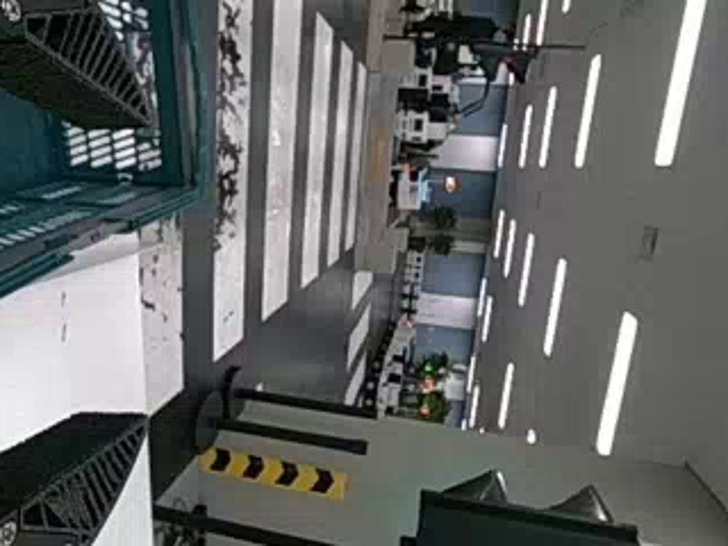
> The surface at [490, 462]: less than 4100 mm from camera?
Yes
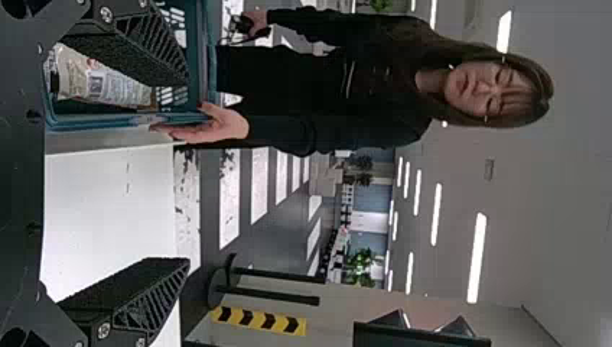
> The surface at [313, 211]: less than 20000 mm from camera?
Yes
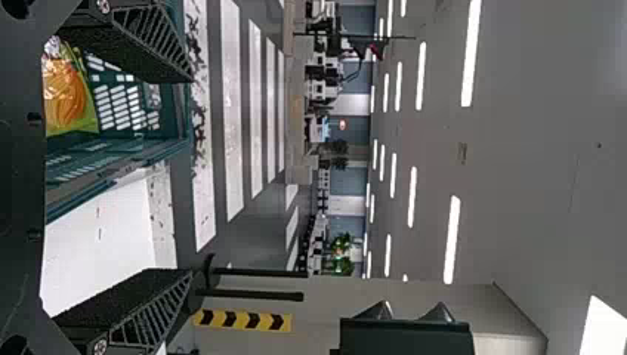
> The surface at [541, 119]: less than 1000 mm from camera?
No
